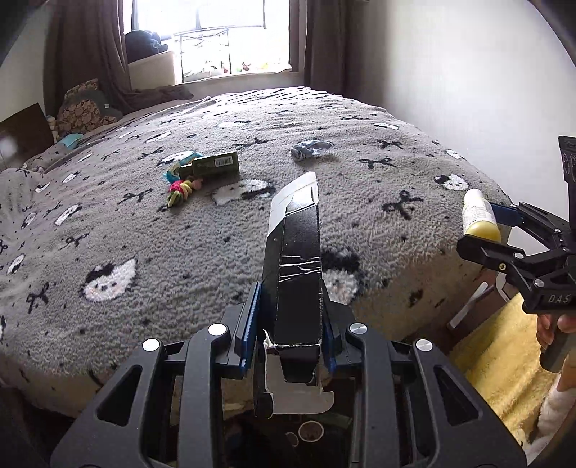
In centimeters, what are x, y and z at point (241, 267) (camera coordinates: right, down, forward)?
(-4.8, 3.7, 22.3)

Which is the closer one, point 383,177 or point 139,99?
point 383,177

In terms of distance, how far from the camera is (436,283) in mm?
244

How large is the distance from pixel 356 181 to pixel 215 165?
23.1 cm

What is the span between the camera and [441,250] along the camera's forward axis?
24.2 centimetres

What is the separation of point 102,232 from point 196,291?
0.757 ft

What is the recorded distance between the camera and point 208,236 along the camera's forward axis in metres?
0.258

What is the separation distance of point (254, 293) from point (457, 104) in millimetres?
1508

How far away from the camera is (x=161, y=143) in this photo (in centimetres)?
53.7

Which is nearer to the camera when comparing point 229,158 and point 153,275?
point 153,275

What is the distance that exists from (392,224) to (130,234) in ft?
1.199

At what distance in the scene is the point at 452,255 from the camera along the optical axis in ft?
0.800

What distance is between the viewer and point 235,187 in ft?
1.107

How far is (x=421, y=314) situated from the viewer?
265 millimetres

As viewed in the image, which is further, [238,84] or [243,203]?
[238,84]

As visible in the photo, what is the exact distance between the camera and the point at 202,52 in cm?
132.1

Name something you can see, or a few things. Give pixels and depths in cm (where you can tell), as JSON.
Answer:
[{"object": "grey patterned bed cover", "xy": [143, 234], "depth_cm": 26.1}, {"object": "dark green box", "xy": [215, 166], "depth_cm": 33.6}, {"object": "bottle", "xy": [481, 215]}, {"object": "flat black cardboard box", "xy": [295, 266], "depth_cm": 9.6}, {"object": "yellow rug", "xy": [504, 364]}]

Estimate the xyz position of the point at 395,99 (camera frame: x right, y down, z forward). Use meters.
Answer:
(0.811, -1.002, 1.317)
